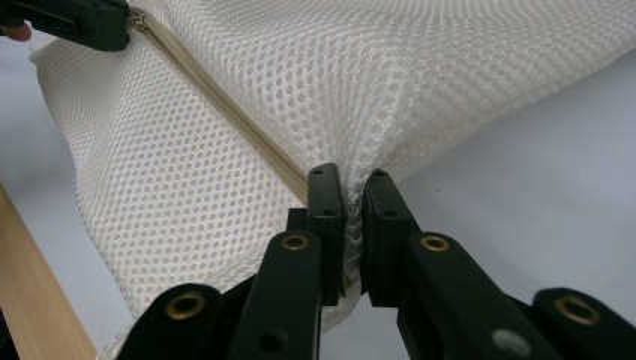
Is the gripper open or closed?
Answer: The gripper is closed, pinching the fabric between its jaws.
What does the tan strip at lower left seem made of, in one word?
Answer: Wood
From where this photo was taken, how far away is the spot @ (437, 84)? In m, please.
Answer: 0.096 meters
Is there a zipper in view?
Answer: Yes, a zipper runs along the white mesh.
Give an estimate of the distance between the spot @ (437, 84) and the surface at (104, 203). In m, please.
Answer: 0.152 meters
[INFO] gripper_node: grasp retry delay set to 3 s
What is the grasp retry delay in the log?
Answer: 3 s
